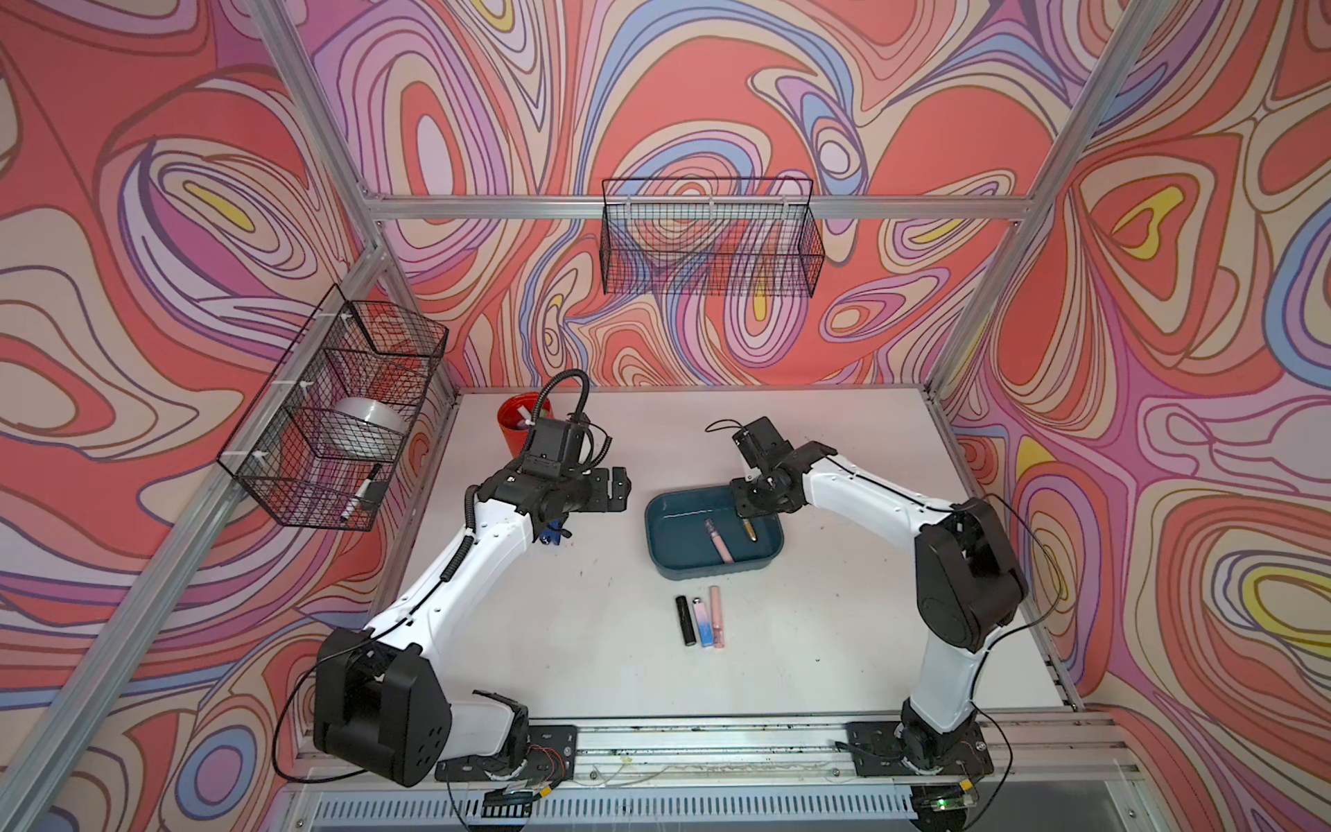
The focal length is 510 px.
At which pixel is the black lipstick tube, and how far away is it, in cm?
(687, 626), 85.8 cm
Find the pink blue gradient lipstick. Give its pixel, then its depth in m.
(705, 626), 0.857 m
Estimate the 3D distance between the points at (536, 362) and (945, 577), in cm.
97.7
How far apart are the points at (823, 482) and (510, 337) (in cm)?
80.9
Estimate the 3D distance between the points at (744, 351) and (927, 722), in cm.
80.4
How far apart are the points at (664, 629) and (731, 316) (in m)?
0.662
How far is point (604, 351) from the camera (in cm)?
118.4
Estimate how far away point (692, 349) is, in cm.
118.8
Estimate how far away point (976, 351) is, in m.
1.114
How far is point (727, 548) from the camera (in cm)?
95.0
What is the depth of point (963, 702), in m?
0.602
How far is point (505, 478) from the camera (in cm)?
58.6
